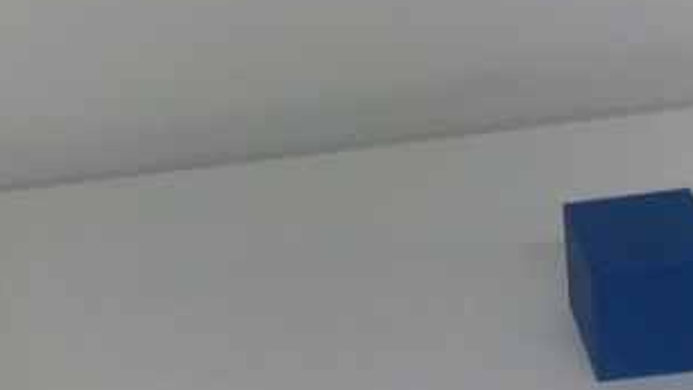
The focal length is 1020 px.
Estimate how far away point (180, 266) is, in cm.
51.0
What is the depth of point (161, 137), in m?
0.648
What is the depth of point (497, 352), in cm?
41.6
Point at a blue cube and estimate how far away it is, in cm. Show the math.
Pixel: (648, 259)
Opposite edges: (641, 196), (661, 371)
Size in the image = √((661 - 641)² + (371 - 196)²) = 176 px
Actual size ≈ 6.7 cm
Distance = focal length × actual size / size in the image = 1020 × 6.7 / 176 = 38.8 cm
